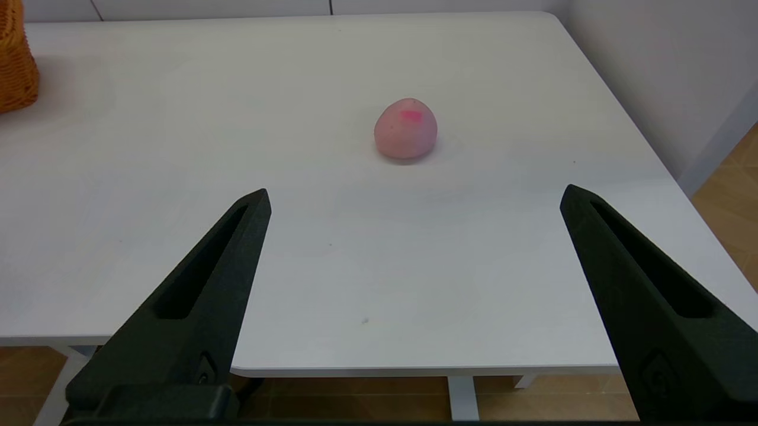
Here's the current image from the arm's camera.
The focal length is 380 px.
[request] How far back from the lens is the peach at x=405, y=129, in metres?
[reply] About 0.359 metres from the camera.
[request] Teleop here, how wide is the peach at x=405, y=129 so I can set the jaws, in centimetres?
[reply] My estimate is 6.2 centimetres.
